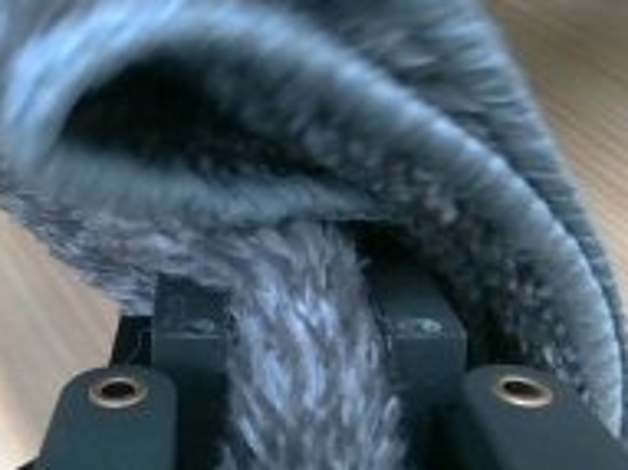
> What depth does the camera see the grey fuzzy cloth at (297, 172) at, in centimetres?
8.5 cm.
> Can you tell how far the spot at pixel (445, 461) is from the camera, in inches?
3.0 in.
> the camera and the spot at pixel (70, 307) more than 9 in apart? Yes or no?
No.
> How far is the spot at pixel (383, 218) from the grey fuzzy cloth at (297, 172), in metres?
0.013 m.
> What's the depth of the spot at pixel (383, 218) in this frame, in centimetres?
9.1 cm.
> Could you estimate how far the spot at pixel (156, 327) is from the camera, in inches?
3.0 in.
